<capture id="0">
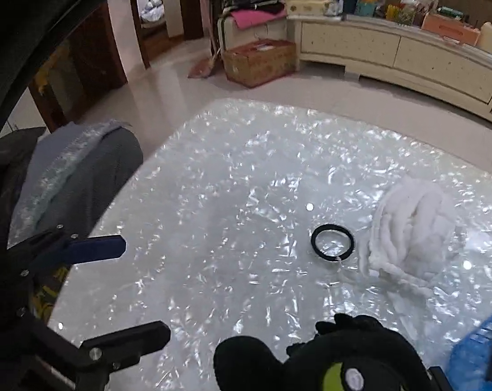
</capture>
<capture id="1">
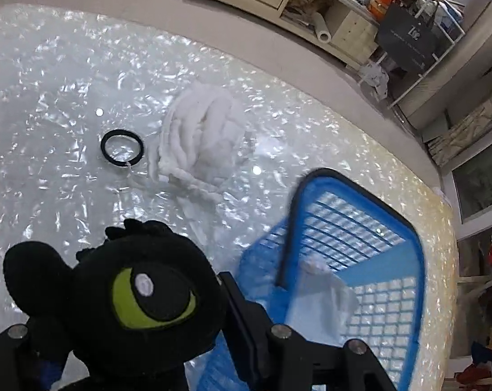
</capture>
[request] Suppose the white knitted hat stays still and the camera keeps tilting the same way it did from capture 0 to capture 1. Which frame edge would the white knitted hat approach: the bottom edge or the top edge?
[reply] the top edge
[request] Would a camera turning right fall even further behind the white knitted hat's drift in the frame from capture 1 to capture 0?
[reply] no
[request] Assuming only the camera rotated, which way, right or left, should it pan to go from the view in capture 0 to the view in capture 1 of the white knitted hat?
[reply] right
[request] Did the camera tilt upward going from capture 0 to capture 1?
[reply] no
